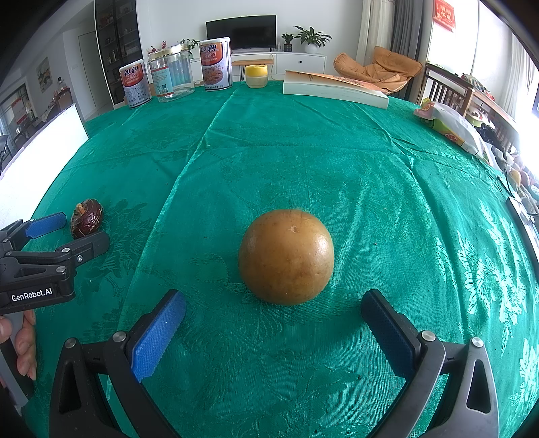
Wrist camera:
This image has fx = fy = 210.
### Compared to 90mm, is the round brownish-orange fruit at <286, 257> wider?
no

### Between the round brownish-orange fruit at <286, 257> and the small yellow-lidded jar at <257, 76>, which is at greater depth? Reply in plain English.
Of the round brownish-orange fruit at <286, 257> and the small yellow-lidded jar at <257, 76>, the more remote from the camera is the small yellow-lidded jar.

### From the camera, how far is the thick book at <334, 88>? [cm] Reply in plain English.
From the lens, the thick book at <334, 88> is about 29.7cm away.

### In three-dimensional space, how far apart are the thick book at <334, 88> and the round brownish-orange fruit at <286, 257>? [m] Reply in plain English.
The straight-line distance between the thick book at <334, 88> and the round brownish-orange fruit at <286, 257> is 0.356m.

